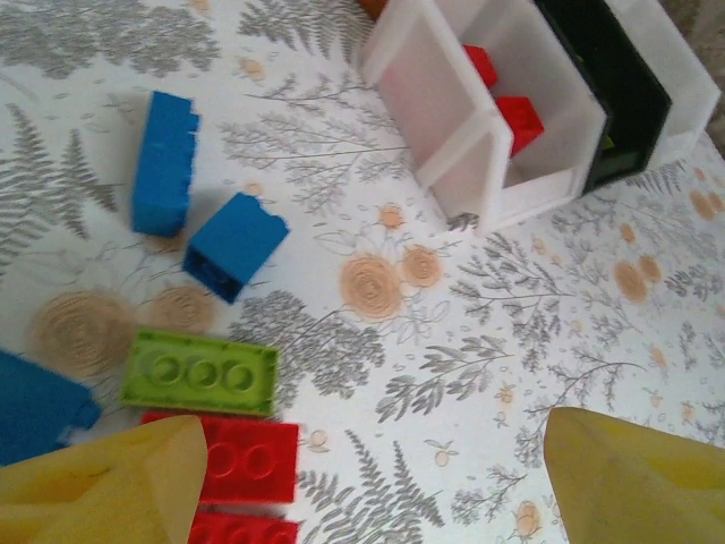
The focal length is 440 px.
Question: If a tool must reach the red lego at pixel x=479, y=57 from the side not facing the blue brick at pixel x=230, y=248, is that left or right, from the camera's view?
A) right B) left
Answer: A)

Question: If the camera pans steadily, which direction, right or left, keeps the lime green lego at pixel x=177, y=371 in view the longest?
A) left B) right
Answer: A)

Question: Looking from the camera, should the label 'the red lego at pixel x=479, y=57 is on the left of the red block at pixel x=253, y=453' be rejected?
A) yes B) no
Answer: A)

